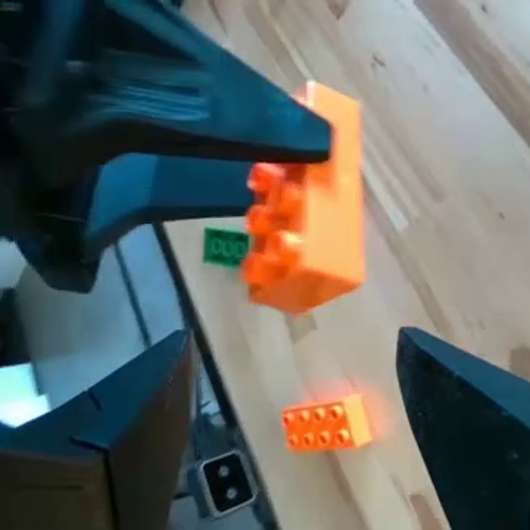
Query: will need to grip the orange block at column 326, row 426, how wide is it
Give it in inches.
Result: 1.3 inches
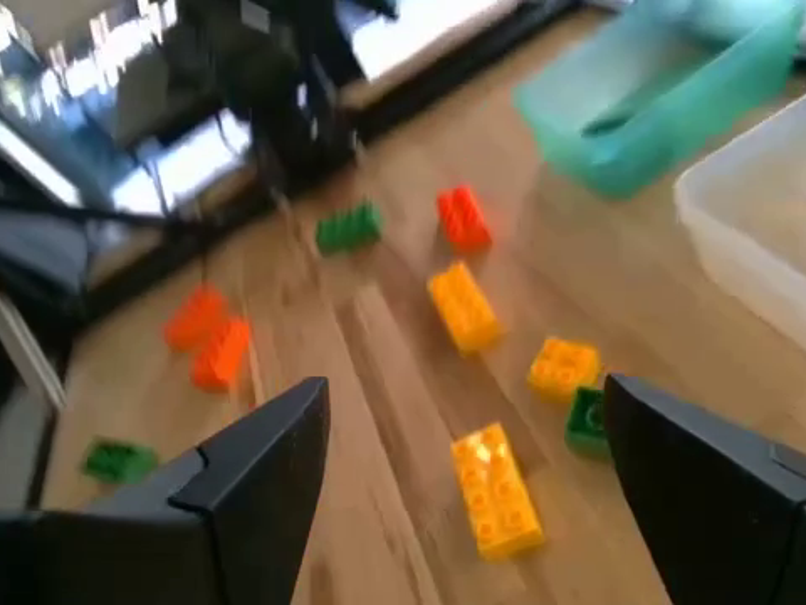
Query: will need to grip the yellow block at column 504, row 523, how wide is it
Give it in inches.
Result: 1.3 inches
